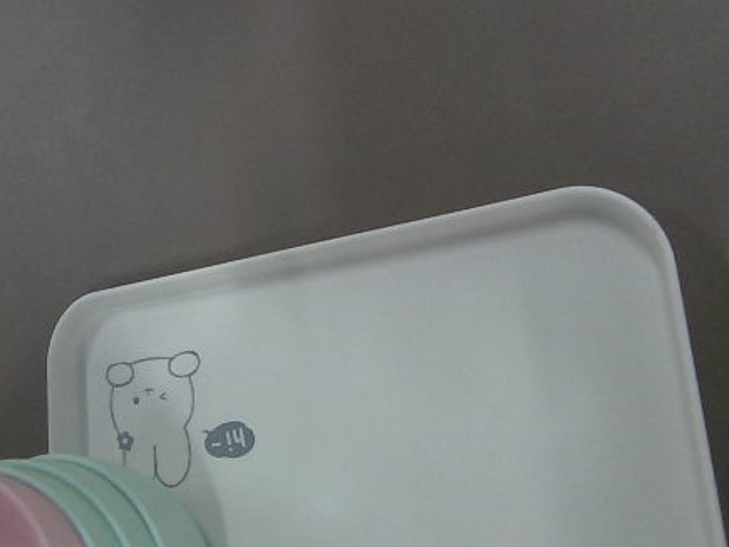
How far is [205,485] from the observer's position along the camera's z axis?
36.3 cm

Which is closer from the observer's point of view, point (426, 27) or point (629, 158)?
point (629, 158)

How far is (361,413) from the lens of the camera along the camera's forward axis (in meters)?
0.330

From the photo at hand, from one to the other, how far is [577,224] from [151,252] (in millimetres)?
215

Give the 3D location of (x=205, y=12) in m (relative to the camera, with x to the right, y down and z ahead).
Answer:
(-0.082, -0.135, 0.397)

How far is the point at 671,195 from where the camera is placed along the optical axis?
0.284m

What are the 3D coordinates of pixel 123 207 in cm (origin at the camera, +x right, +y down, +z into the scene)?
(-12.7, -3.5, 40.9)

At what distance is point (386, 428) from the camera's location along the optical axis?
1.064 ft

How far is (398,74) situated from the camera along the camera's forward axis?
0.342 m

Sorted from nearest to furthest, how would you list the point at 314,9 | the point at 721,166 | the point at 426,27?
the point at 721,166, the point at 426,27, the point at 314,9

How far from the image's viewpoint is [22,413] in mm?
427

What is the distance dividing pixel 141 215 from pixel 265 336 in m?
0.103

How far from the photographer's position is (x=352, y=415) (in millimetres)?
332

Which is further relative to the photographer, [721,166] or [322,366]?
[322,366]

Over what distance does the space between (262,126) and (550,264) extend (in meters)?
0.157

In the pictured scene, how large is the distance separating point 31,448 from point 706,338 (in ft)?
1.120

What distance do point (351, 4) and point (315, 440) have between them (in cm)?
19.9

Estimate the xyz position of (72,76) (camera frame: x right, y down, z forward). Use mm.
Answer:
(-166, -112, 437)

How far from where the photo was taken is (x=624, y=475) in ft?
0.916

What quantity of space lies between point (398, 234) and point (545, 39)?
10.0 cm

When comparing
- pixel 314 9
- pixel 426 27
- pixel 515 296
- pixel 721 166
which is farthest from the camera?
pixel 314 9

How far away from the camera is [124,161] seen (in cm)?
41.2

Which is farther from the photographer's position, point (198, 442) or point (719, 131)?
point (198, 442)
